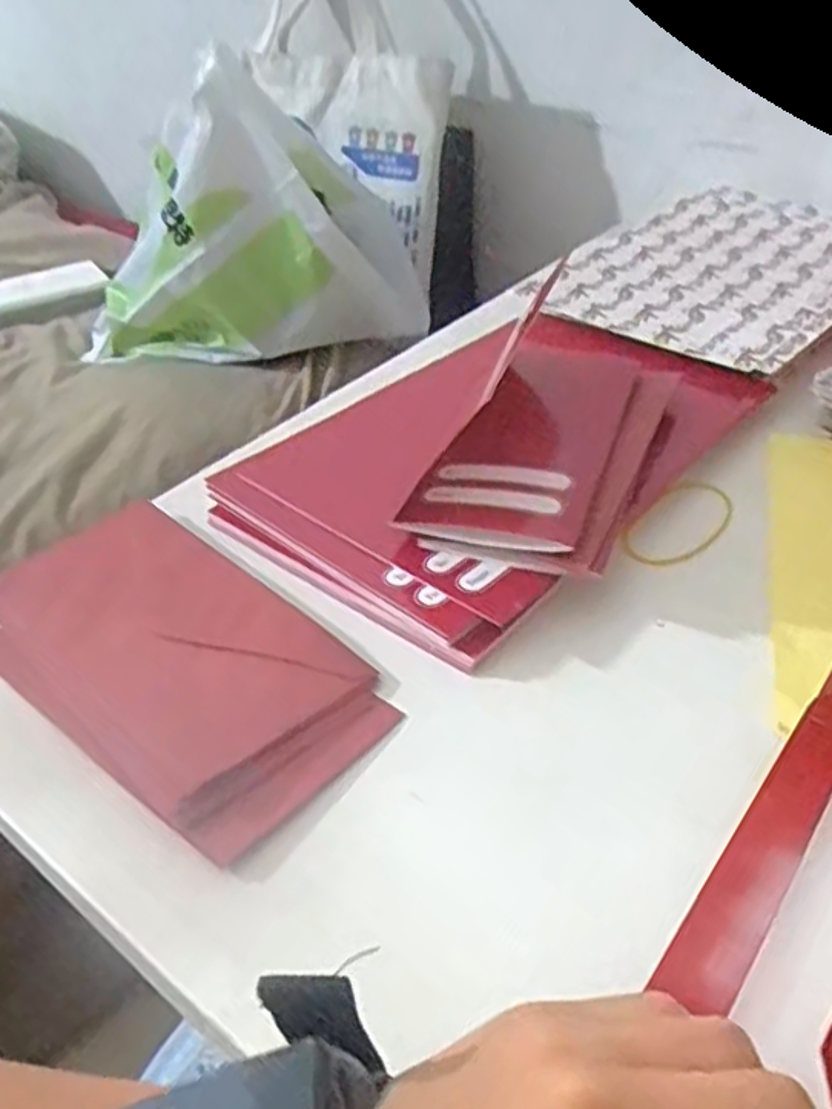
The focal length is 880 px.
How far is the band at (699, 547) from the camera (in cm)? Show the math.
Endpoints: (718, 488), (643, 566)
True span: about 5.3 cm
Span in the image = sqrt((718 - 643)^2 + (566 - 488)^2) = 108 px
Depth = focal length * true span / span in the image = 880 * 5.3 / 108 = 43.2 cm
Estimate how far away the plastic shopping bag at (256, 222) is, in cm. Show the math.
Endpoints: (96, 321), (429, 319)
True span: about 29.6 cm
Span in the image = sqrt((429 - 96)^2 + (321 - 319)^2) = 333 px
Depth = focal length * true span / span in the image = 880 * 29.6 / 333 = 78.2 cm
